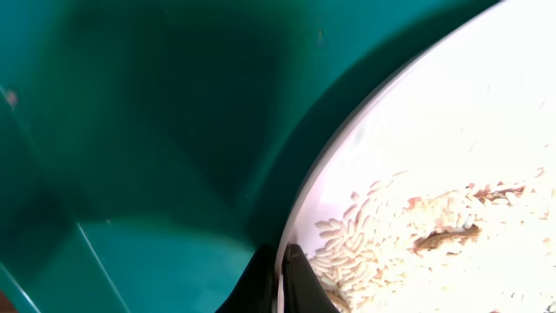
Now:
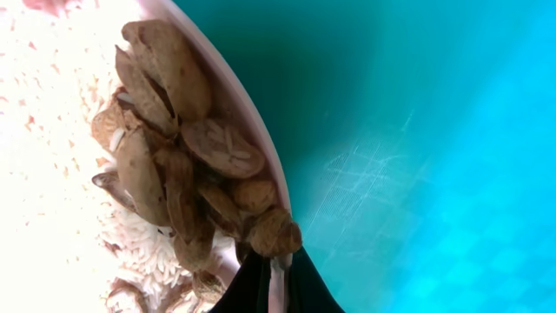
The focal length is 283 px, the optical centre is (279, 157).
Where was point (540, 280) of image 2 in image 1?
out of view
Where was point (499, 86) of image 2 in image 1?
out of view
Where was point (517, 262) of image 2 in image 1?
out of view
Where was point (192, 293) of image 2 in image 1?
out of view
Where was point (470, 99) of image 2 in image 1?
out of view
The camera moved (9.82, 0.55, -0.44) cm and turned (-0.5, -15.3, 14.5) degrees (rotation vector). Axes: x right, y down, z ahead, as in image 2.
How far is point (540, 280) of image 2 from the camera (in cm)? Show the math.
Match in image 1: out of view, so can't triangulate
Depth by eye: about 11.4 cm
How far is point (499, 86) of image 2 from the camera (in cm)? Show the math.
Match in image 1: out of view, so can't triangulate
Depth by eye: about 8.1 cm
